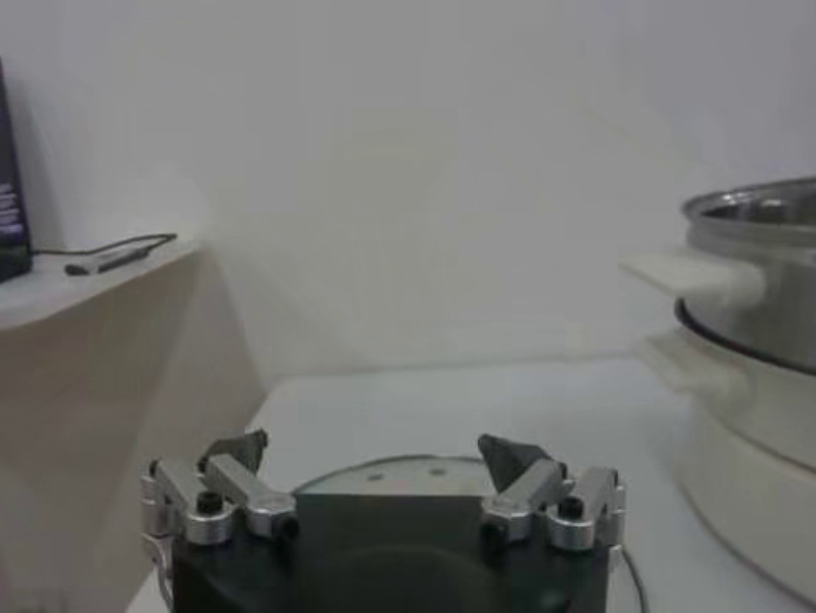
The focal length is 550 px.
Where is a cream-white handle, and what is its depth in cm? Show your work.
Position in the image: (686, 274)
Endpoints: (623, 263), (764, 288)
Size in the image = sqrt((764 - 623)^2 + (288 - 263)^2) = 143 px
Actual size ≈ 8.4 cm
Distance = focal length * actual size / size in the image = 550 * 8.4 / 143 = 32.3 cm
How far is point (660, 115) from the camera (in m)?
0.618
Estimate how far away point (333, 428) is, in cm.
59.1
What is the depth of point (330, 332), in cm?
73.8
